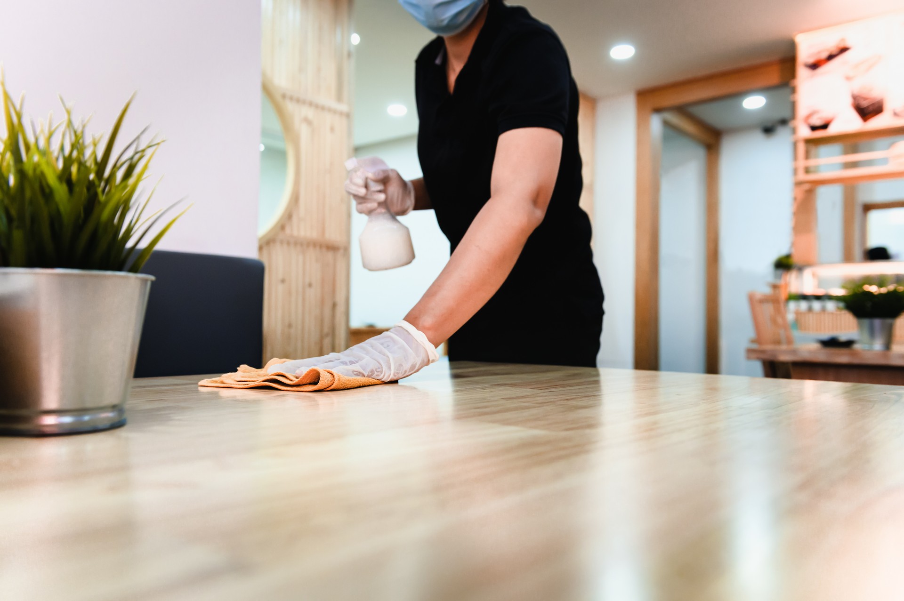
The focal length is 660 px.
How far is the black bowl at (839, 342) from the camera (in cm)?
252.0
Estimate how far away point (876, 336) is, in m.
2.48
